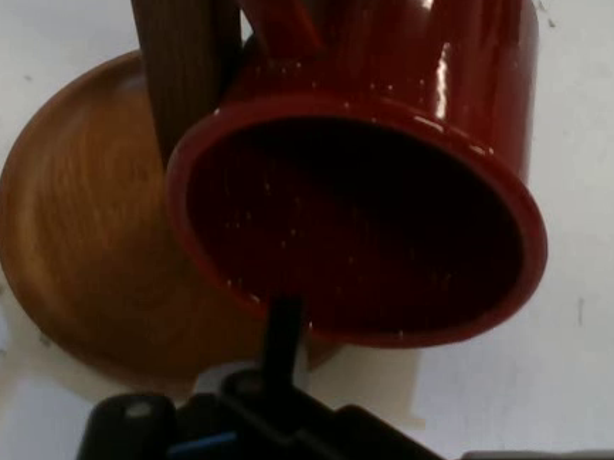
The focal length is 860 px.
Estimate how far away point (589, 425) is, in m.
0.283
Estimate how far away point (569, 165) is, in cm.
34.6
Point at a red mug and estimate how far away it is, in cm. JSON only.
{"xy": [352, 179], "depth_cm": 28.4}
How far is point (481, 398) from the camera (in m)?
0.287
